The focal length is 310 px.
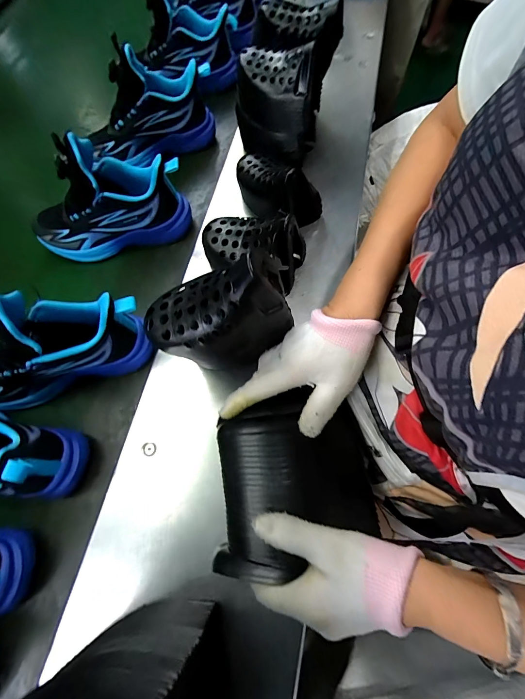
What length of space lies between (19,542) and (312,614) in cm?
32.1

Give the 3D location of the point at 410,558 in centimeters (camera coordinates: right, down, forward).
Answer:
(10.6, 15.0, 22.2)

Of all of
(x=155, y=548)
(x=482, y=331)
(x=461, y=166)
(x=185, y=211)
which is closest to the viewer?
(x=482, y=331)

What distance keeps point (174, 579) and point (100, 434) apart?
19.3 cm

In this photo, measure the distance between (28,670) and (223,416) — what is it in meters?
0.335

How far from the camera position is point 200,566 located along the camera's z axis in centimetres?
32.0

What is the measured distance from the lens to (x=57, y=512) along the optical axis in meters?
0.382

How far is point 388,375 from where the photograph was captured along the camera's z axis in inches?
10.60

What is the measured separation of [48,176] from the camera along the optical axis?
4.109 feet

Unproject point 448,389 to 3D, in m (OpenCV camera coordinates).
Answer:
(0.101, 0.022, 0.168)

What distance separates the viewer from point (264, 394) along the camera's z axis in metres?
0.281

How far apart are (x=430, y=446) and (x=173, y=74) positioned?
823mm

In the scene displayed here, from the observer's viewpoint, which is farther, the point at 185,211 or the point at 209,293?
the point at 185,211

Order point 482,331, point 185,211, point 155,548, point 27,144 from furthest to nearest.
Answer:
point 27,144 > point 185,211 > point 155,548 > point 482,331

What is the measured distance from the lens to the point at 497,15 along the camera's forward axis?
0.231 metres

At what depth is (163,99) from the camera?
1.678ft

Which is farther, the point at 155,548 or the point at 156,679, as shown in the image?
the point at 155,548

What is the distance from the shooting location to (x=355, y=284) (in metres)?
0.265

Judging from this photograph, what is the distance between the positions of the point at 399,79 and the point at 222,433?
164.3 centimetres

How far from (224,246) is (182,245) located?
0.435 feet

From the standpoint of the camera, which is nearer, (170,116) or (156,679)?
(156,679)

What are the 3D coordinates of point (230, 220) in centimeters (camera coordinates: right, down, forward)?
(-4.3, -17.6, 42.2)

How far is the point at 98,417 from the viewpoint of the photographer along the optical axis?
1.338 ft
